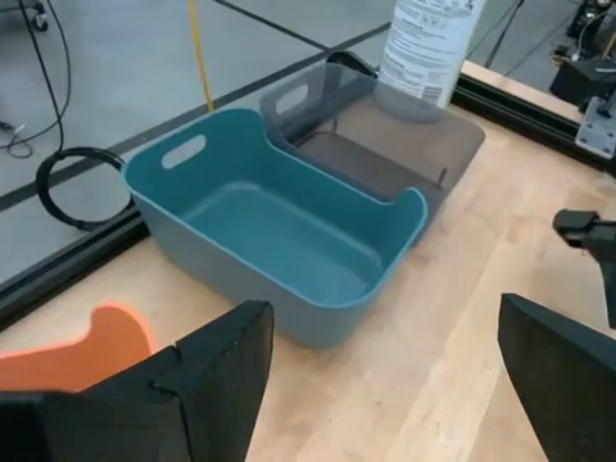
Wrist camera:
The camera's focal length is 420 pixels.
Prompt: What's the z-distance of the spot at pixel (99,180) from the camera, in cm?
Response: 157

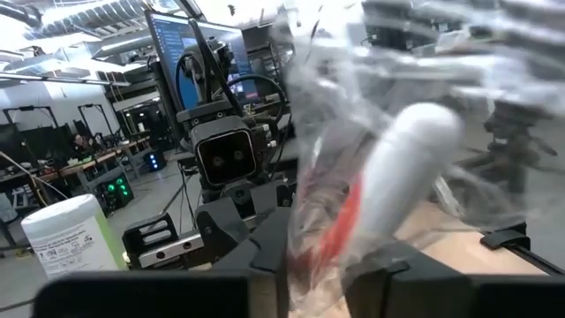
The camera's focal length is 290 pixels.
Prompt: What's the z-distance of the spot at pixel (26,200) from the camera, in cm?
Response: 365

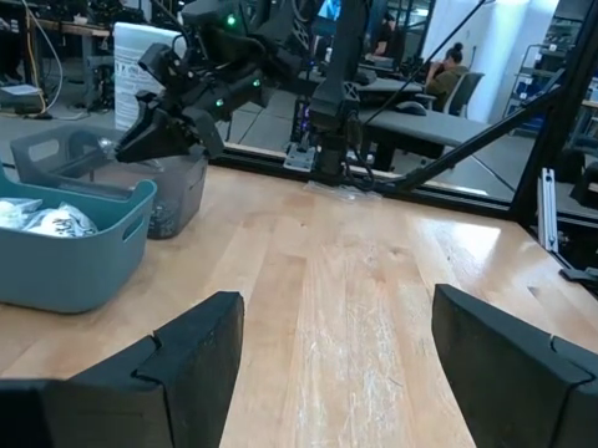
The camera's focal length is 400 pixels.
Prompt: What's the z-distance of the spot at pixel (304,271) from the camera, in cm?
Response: 45

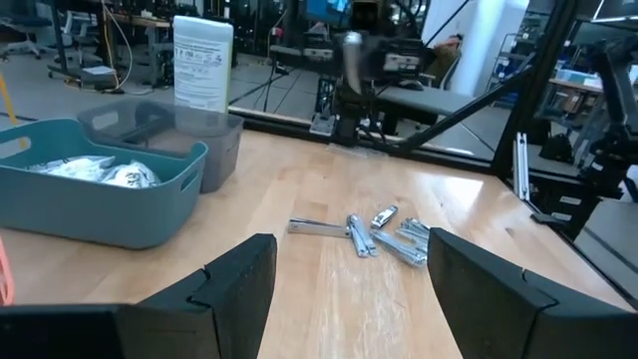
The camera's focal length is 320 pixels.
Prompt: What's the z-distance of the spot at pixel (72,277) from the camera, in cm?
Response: 28

